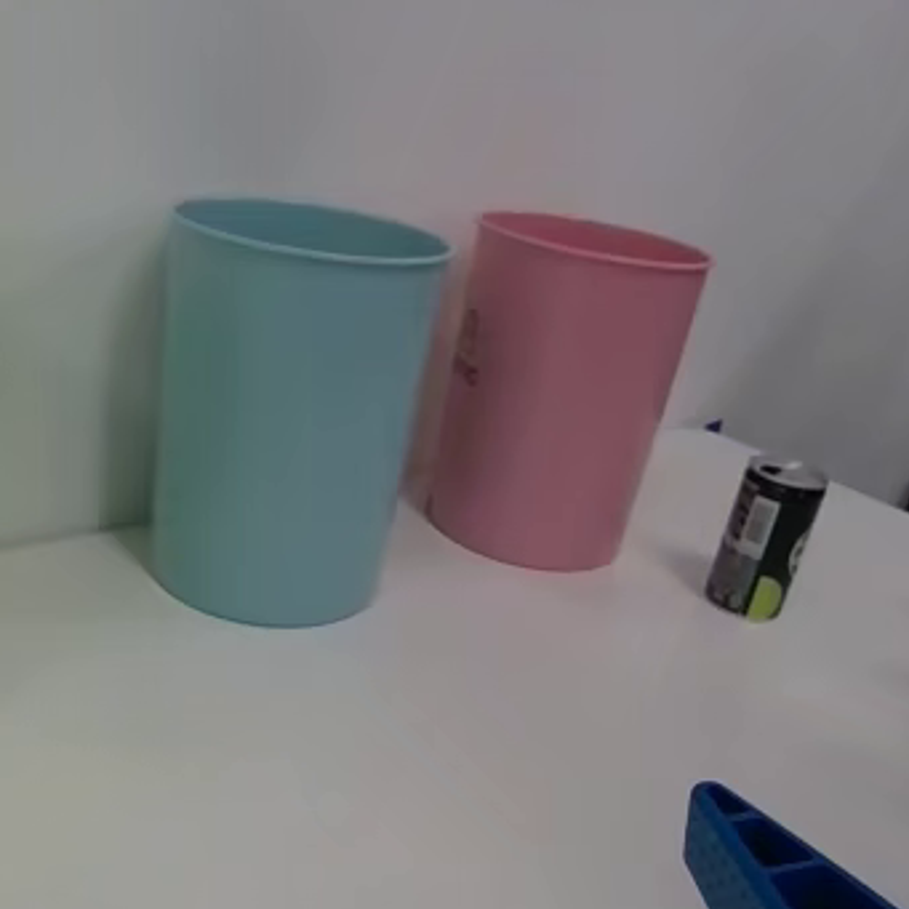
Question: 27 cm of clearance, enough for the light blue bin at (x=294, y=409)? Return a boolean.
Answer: true

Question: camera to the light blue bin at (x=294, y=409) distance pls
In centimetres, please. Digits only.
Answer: 52.6

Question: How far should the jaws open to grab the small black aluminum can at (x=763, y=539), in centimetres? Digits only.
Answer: 5.0

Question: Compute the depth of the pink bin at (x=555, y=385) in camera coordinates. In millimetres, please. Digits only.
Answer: 651

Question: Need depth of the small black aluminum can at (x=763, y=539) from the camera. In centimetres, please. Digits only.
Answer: 66.4

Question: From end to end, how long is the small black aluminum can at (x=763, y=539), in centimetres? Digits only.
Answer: 10.4

